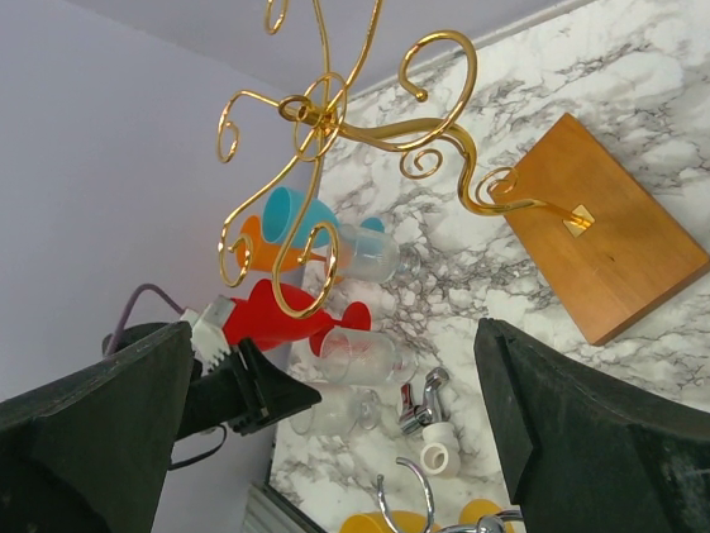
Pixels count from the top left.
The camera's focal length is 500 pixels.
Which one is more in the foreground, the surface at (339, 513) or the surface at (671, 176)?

surface at (671, 176)

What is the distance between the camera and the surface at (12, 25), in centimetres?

70.2

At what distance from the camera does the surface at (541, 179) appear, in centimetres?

52.6

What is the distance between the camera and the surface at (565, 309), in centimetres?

47.6

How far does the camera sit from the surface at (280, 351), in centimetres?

95.0

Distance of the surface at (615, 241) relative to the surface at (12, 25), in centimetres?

83.5

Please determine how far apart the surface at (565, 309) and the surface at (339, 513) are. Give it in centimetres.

45.8

